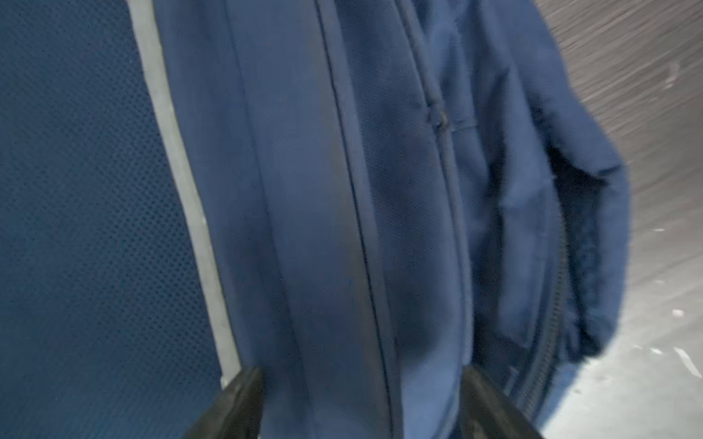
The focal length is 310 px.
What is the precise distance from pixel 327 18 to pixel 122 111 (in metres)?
0.068

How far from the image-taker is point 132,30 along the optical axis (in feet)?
0.307

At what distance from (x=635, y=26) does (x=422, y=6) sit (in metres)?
0.137

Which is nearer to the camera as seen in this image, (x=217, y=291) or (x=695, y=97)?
(x=217, y=291)

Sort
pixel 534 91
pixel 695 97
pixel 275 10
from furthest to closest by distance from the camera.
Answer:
pixel 695 97 > pixel 534 91 > pixel 275 10

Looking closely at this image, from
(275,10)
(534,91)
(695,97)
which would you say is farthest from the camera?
(695,97)

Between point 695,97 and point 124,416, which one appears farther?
point 695,97

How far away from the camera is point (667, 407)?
16.5 cm

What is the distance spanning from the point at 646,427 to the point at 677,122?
0.152 m

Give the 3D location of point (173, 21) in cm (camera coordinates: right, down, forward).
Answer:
(-4.9, -5.1, 8.4)

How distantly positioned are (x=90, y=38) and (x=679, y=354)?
0.287m

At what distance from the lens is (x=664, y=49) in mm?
152

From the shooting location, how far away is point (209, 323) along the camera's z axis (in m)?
0.100

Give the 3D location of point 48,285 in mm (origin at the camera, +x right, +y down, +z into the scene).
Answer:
(-98, 20, 102)

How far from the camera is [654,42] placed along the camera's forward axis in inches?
5.99

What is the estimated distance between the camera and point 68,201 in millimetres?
99

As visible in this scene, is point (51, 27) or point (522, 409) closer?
point (51, 27)

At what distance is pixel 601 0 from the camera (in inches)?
6.04

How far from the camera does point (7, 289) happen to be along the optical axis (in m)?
0.102

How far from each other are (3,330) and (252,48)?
0.118 meters

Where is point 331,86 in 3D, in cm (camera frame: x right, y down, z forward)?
(-0.5, -3.4, 8.4)

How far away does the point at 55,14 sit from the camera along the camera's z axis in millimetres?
95

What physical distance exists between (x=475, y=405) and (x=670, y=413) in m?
0.166
